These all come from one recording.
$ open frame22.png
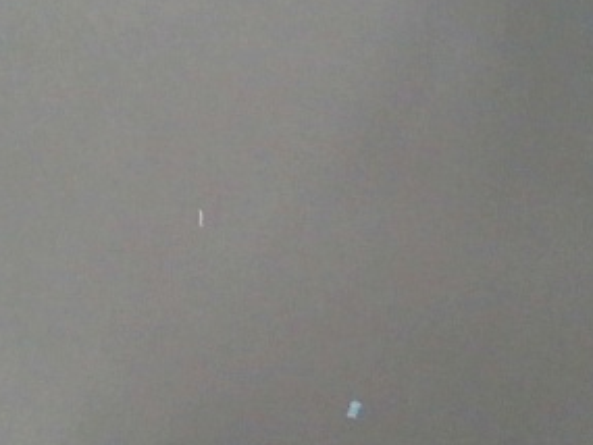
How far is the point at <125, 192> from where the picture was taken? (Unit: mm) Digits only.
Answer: 498
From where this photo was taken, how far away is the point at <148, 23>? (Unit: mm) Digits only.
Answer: 502
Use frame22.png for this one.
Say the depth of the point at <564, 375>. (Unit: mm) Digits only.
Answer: 553
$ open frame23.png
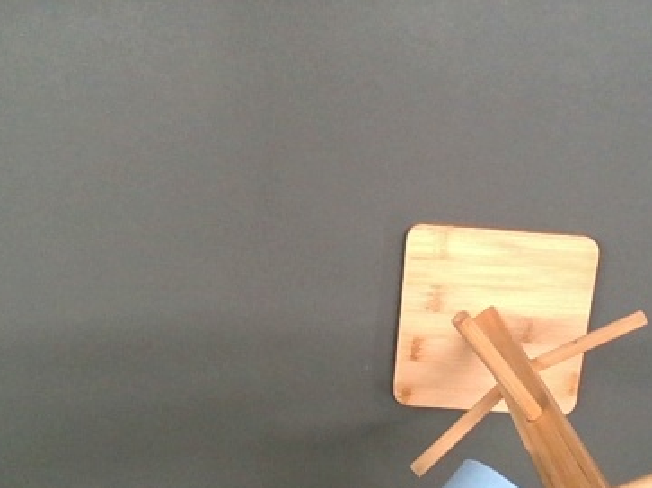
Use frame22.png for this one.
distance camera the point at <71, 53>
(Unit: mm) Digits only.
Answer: 493
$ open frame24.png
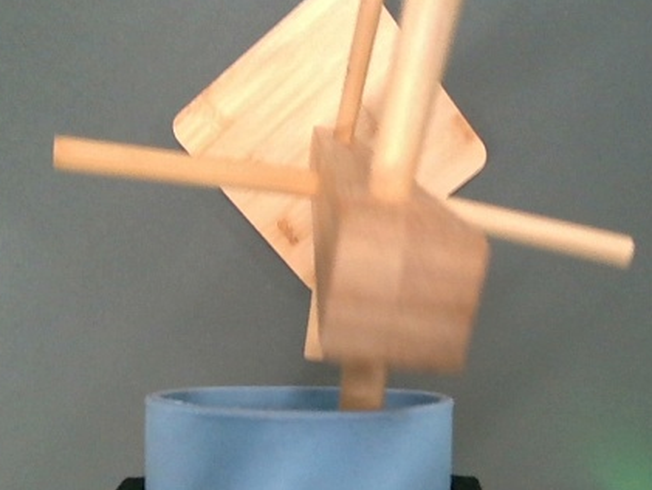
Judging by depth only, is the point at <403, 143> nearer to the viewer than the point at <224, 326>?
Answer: yep
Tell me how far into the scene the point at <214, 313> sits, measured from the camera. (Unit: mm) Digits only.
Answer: 451
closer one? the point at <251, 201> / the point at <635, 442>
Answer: point at <251, 201>
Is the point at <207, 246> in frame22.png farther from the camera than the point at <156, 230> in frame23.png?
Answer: nope
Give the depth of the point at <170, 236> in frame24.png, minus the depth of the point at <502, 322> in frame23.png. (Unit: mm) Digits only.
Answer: -102
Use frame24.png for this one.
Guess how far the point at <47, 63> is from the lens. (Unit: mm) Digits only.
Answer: 405
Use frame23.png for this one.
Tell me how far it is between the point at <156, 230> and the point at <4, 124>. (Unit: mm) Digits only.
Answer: 148
